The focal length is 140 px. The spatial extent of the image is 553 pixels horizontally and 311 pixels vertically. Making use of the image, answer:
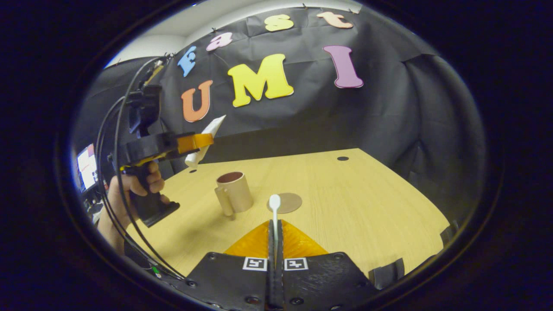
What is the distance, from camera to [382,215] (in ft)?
0.685

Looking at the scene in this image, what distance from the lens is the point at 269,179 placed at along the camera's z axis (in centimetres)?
51.1

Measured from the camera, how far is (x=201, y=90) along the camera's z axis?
2.511 feet

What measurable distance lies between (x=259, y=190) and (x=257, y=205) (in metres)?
0.090

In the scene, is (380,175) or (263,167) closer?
(380,175)

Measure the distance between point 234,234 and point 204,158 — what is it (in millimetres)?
843

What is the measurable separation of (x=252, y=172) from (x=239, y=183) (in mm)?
298

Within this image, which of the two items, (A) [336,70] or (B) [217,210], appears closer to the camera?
(B) [217,210]

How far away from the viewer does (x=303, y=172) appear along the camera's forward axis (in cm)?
52.4

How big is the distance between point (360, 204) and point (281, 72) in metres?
0.743

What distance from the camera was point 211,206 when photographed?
36.5 centimetres

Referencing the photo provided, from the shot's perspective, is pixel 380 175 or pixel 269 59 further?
pixel 269 59

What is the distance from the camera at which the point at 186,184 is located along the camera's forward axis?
0.590 m

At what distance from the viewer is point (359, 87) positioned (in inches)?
20.20

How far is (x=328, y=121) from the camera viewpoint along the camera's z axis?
2.108 ft

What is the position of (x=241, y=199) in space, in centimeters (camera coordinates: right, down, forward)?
(-8.8, 11.0, 31.9)

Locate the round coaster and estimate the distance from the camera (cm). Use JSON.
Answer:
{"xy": [289, 201], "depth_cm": 34.5}

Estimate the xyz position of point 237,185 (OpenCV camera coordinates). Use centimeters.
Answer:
(-9.2, 6.7, 30.7)
